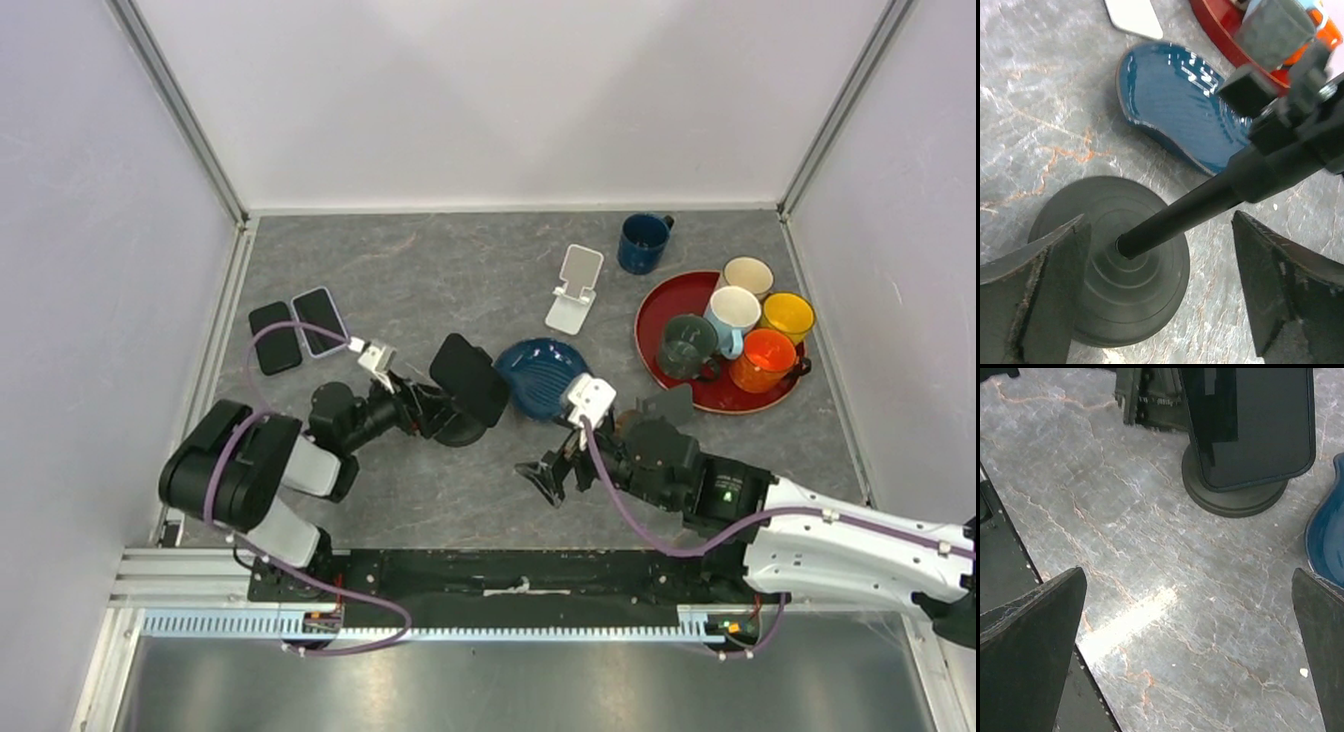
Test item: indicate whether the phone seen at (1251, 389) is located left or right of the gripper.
right

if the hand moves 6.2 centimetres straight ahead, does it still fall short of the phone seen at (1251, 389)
yes

